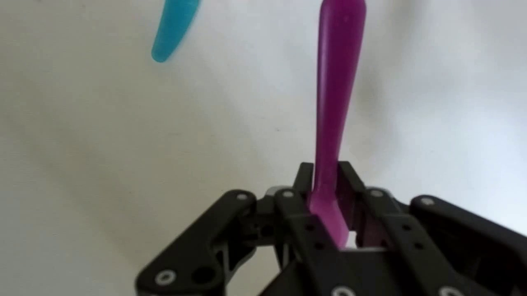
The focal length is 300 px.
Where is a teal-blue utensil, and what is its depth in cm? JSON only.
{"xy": [173, 31], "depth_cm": 22.1}
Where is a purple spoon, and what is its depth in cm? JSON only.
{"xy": [339, 65], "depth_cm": 12.5}
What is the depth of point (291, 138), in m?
0.254
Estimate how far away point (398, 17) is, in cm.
21.3
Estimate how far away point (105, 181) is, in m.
0.272
